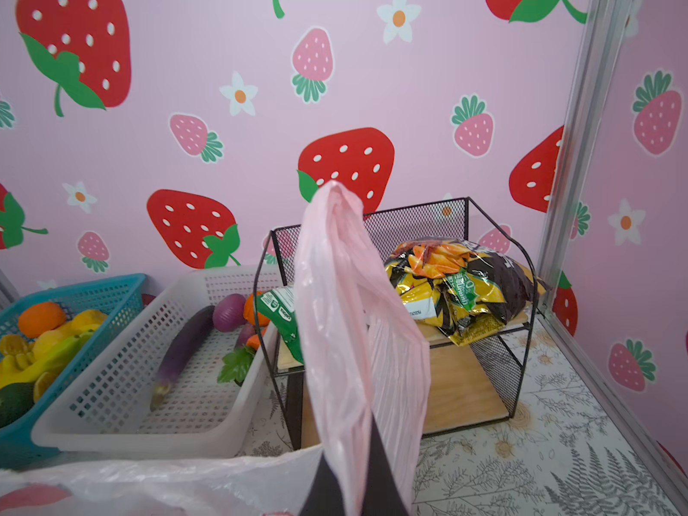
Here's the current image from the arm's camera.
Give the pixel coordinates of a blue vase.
I don't see a blue vase.
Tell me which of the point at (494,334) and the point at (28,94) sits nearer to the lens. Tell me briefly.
Looks like the point at (494,334).
